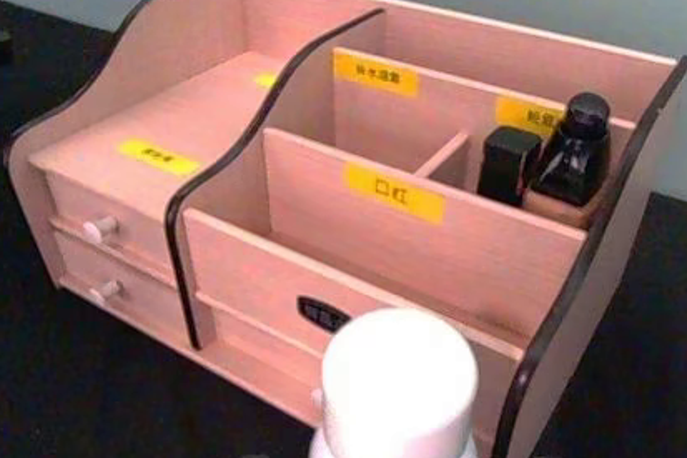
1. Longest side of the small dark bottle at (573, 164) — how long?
42 millimeters
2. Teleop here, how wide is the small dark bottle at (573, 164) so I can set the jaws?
24 millimeters
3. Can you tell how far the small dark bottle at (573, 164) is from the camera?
258 millimeters
